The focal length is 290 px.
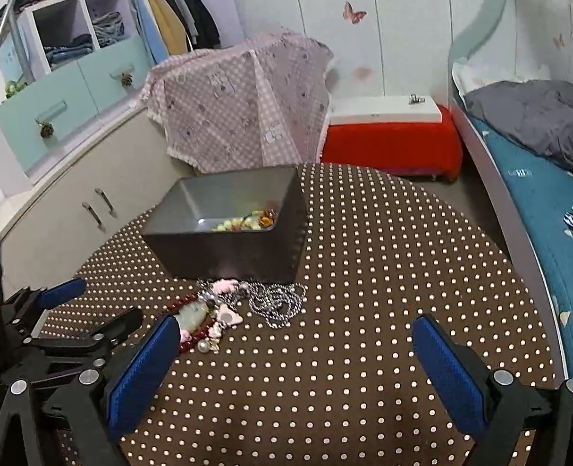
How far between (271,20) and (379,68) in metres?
0.648

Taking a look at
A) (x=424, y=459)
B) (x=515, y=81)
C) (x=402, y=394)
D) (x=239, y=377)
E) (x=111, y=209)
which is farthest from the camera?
(x=515, y=81)

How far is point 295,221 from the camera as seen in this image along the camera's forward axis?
268 millimetres

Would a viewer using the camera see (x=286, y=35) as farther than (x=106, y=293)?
Yes

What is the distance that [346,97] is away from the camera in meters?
1.504

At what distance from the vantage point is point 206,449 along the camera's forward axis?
162mm

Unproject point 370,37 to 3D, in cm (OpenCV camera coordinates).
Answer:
(43.2, -103.3, 124.2)

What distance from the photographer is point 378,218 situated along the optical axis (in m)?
0.294

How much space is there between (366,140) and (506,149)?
67.2cm

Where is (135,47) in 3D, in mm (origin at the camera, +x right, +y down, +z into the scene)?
(-642, -781, 927)

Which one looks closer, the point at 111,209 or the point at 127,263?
the point at 127,263

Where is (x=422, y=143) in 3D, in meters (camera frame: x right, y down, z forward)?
(0.644, -0.429, 1.238)

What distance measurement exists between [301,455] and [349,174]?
31.2 centimetres

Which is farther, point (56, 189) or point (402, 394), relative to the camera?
point (56, 189)

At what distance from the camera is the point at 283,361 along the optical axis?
0.677 ft

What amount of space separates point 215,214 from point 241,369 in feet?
0.637

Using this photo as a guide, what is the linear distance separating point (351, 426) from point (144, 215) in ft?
1.308

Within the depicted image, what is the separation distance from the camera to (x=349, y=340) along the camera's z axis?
0.207 m

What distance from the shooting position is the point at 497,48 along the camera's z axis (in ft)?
3.301

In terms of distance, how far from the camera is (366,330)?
0.210 metres

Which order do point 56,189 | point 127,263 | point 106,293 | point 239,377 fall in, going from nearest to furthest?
point 239,377 < point 106,293 < point 127,263 < point 56,189

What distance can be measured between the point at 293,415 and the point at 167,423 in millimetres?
102

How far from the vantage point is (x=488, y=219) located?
44.10 inches
